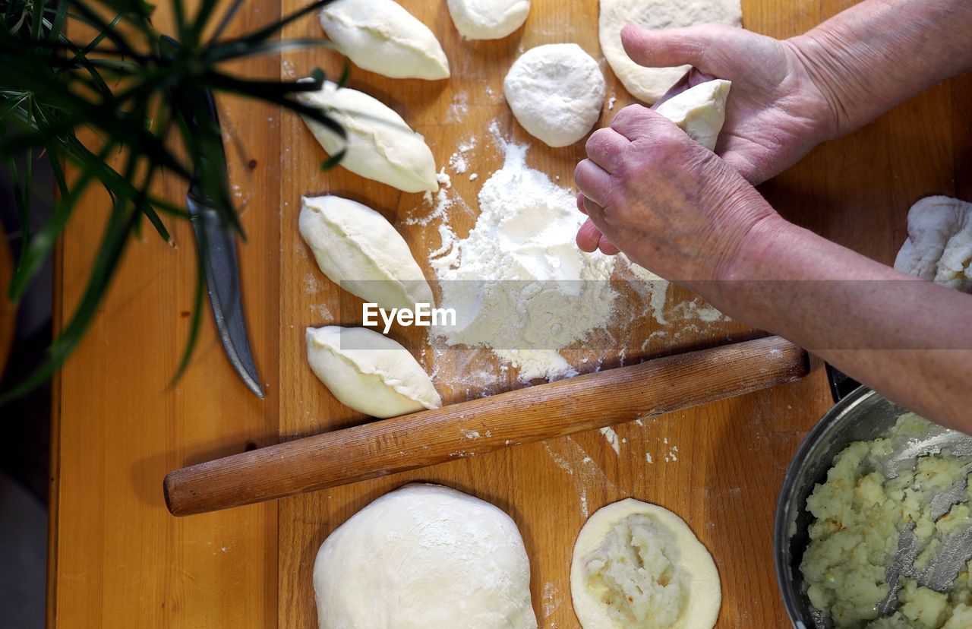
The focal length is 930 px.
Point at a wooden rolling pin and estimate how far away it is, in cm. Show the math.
Pixel: (484, 424)
Edge pixels: (168, 497), (805, 356)
Apparent size = sqrt((805 - 168)**2 + (497 - 356)**2) = 652 px
Physical size ~ 42.3 cm
Depth = focal length * physical size / apparent size = 930 * 42.3 / 652 = 60.3 cm
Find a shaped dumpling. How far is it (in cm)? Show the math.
Pixel: (372, 139)
Edge pixels: (302, 91), (437, 188)
Apparent size = sqrt((437 - 302)**2 + (188 - 91)**2) = 166 px
Physical size ~ 11.2 cm
Depth = focal length * physical size / apparent size = 930 * 11.2 / 166 = 62.7 cm
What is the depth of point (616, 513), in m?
0.625
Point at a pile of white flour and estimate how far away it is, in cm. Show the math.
Pixel: (525, 273)
Edge pixels: (513, 145), (533, 378)
Apparent size = sqrt((533 - 513)**2 + (378 - 145)**2) = 234 px
Physical size ~ 16.0 cm
Depth = focal length * physical size / apparent size = 930 * 16.0 / 234 = 63.6 cm
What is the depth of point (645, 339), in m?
0.637
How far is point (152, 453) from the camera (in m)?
0.648
